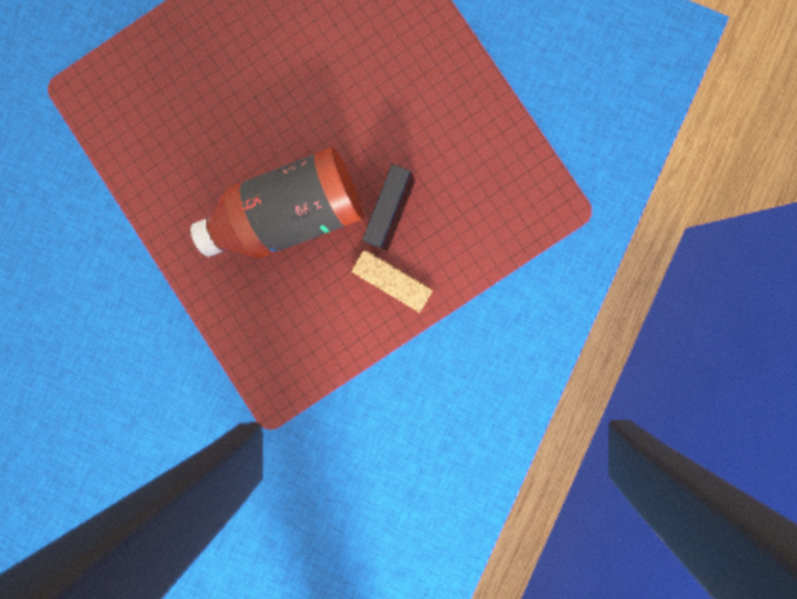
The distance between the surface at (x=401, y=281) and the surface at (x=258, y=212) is 5.1 inches.
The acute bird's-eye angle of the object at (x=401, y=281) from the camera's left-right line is 31°.
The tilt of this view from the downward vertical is 7°.
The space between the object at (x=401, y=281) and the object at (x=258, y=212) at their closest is 1.0 inches.
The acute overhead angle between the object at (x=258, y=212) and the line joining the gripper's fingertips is 21°.
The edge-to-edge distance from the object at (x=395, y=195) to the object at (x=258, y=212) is 0.3 inches.
